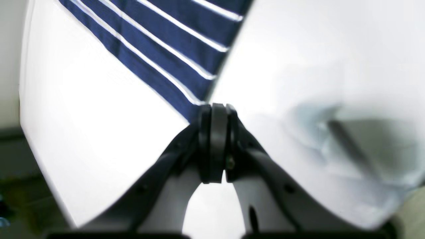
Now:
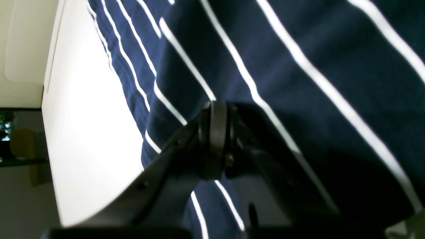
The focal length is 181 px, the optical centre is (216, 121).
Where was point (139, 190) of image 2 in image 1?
on the gripper
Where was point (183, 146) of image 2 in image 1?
on the gripper
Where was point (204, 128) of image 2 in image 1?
on the gripper
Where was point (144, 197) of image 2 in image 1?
on the gripper
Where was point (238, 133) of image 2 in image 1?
on the gripper
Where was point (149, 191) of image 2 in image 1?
on the gripper
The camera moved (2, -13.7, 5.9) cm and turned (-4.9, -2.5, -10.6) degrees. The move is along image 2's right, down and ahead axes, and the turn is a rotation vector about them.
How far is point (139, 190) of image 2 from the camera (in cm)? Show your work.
Match in image 1: it moves with the camera, so can't triangulate
Depth by eye: about 6.0 cm
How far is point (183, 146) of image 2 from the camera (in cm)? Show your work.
Match in image 1: it moves with the camera, so can't triangulate
Depth by eye: about 8.4 cm
